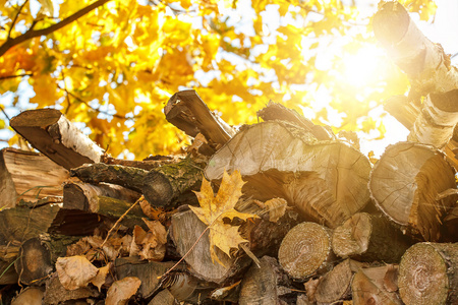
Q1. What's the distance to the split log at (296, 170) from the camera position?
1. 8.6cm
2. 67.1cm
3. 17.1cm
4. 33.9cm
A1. 2

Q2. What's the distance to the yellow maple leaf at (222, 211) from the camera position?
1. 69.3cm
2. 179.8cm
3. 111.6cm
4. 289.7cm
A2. 1

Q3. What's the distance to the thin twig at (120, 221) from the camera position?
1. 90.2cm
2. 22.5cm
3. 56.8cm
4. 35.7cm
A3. 1

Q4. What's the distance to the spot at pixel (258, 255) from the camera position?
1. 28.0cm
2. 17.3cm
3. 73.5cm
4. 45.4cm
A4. 3

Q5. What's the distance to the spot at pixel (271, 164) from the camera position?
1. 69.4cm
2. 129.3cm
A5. 1

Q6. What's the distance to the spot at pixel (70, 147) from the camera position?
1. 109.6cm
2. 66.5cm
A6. 1

